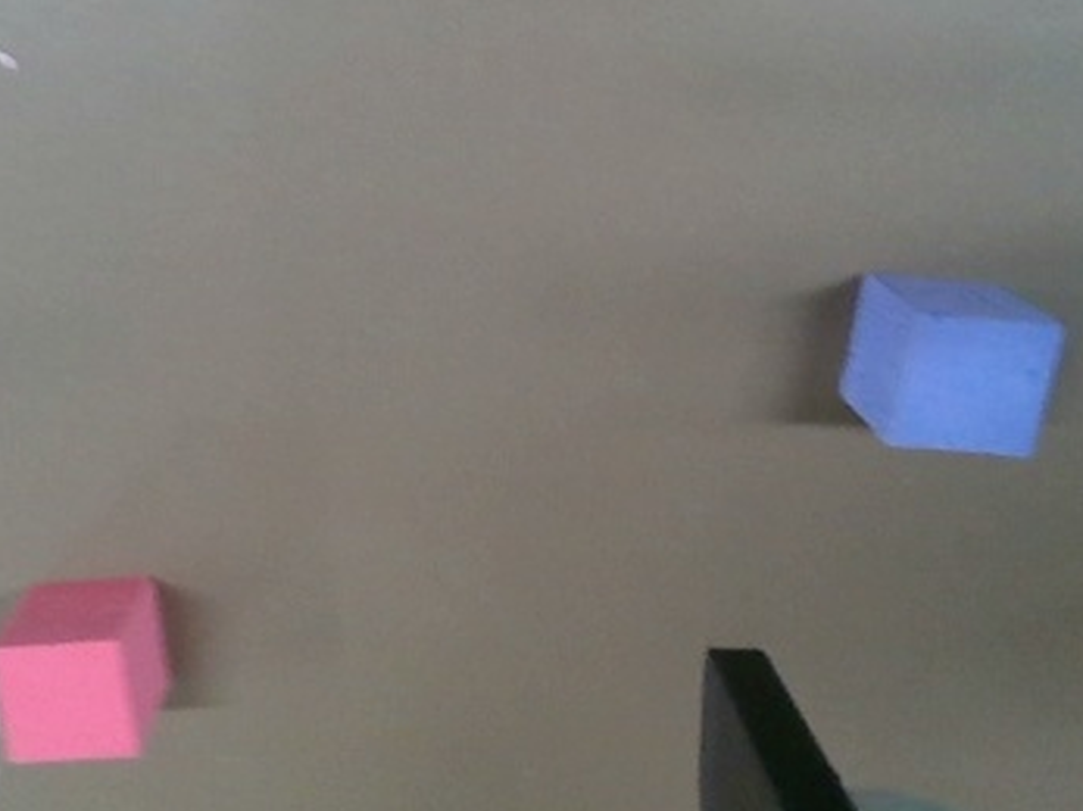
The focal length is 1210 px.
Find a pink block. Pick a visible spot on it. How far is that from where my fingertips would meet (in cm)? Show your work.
Where the fingertips would meet: pixel (348, 707), depth: about 16.4 cm
Pink block: pixel (79, 656), depth: about 53.6 cm
Ahead = object depth - fingertip depth = 53.6 - 16.4 = 37.2 cm
Right of the fingertips: about -14.3 cm
Down from the fingertips: about 11.8 cm
Total distance = sqrt(ahead^2 + right^2 + down^2) = sqrt(37.2^2 + (-14.3)^2 + 11.8^2) = 41.6 cm
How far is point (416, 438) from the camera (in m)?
0.57
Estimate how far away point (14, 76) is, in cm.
53.1
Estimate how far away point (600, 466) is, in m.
0.57
